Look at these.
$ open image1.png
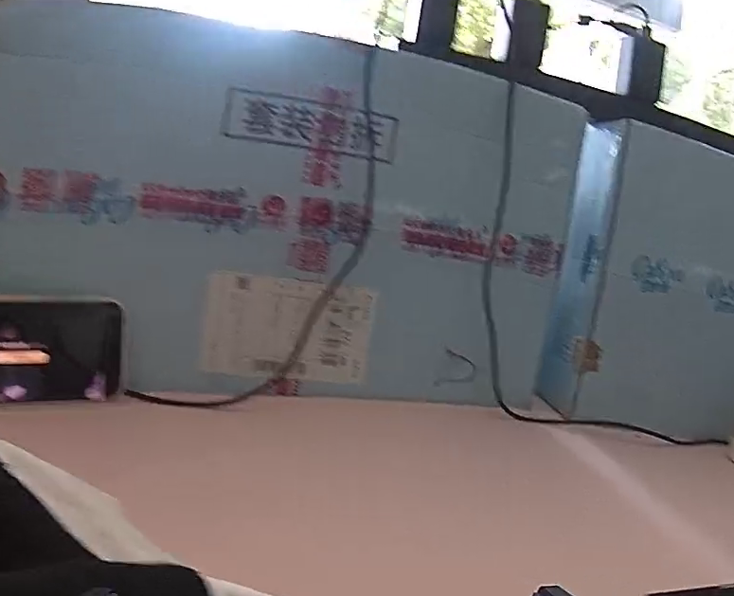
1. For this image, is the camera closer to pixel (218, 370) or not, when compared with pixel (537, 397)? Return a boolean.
true
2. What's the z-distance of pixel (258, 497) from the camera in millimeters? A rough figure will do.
roughly 362 mm
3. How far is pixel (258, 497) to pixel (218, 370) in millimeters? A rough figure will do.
roughly 168 mm
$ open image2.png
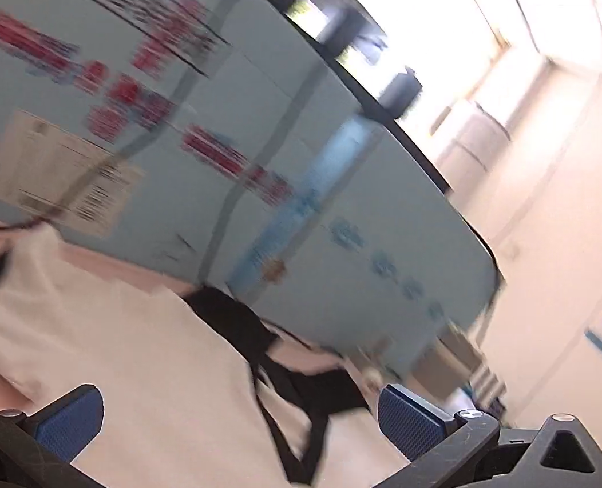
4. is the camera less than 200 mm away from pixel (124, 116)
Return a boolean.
false
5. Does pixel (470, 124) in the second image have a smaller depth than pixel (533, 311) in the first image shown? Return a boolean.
false
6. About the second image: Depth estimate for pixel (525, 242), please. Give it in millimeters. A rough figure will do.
roughly 2156 mm
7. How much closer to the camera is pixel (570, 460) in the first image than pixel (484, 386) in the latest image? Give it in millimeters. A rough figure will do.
1362 mm
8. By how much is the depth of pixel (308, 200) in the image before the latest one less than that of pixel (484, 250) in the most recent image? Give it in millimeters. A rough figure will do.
171 mm
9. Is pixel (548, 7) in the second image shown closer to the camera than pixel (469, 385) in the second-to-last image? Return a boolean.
false
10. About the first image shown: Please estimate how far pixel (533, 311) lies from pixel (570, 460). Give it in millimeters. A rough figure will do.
roughly 142 mm
